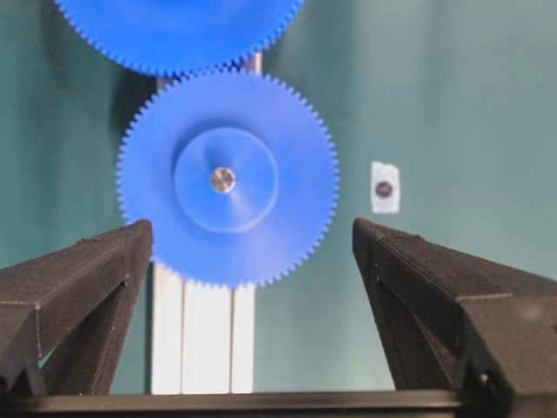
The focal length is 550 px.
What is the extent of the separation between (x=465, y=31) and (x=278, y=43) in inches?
4.64

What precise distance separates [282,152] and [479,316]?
0.216 meters

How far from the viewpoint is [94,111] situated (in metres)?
0.353

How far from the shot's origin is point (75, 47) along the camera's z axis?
352 mm

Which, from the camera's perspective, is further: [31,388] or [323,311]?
[323,311]

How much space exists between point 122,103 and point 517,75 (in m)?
0.251

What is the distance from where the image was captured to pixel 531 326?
0.090 meters

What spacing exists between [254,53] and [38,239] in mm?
181

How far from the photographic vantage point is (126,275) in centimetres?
14.2

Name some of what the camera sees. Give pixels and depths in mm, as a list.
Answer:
- small gear (262, 226): 301 mm

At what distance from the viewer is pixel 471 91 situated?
1.146 feet

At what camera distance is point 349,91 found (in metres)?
0.351

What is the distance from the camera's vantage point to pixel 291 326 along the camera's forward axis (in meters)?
0.355

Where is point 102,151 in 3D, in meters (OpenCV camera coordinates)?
(-0.106, -0.035, 0.354)

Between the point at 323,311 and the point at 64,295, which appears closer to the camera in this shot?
the point at 64,295

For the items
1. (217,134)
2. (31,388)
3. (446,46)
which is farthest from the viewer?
(446,46)

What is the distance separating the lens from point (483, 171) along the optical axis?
351mm

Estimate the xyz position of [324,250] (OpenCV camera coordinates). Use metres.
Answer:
(0.035, 0.029, 0.353)
